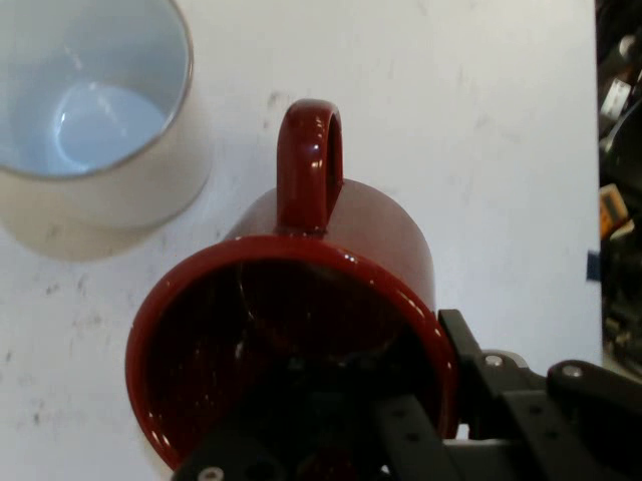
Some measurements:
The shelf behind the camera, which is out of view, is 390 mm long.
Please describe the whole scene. A dark red mug and a white cup with a dark rim are on a white, scuffed surface. Black gripper parts reach in from the bottom, partly inside the red mug. Beyond the right edge of the surface is a dark, cluttered area.
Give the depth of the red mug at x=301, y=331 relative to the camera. 21.1 cm.
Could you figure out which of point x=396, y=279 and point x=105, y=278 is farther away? Point x=105, y=278.
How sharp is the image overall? Slightly soft and grainy
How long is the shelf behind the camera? The shelf behind the camera is 390 mm long.
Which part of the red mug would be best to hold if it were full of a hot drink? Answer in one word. Handle
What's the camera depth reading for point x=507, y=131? 35.8 cm.
